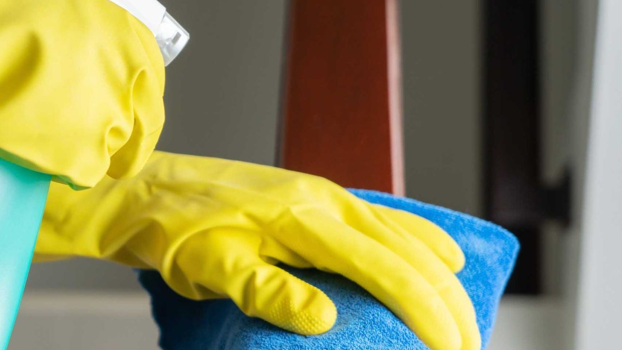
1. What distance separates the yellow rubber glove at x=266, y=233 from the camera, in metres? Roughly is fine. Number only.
0.60
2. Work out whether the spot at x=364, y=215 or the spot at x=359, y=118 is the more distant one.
spot at x=359, y=118
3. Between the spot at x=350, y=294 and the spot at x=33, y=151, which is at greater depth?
spot at x=350, y=294
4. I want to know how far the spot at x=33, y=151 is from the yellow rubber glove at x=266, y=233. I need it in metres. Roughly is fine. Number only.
0.16
